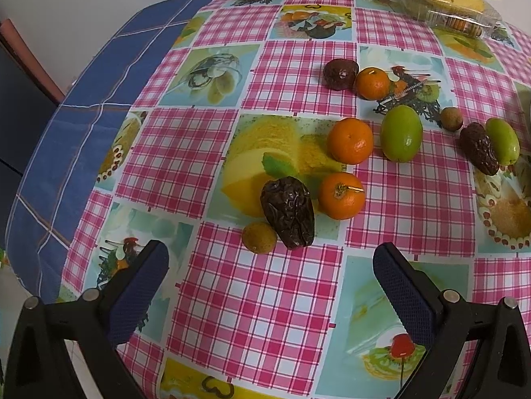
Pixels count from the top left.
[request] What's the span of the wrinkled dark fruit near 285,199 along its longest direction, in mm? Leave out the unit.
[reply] 52
